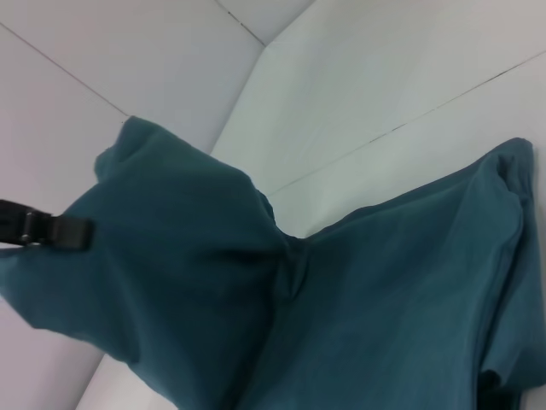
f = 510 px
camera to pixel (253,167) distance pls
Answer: roughly 835 mm
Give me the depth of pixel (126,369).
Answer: roughly 780 mm
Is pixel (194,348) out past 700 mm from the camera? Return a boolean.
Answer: false
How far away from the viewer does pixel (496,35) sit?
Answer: roughly 485 mm
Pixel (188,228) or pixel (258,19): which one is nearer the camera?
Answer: pixel (188,228)
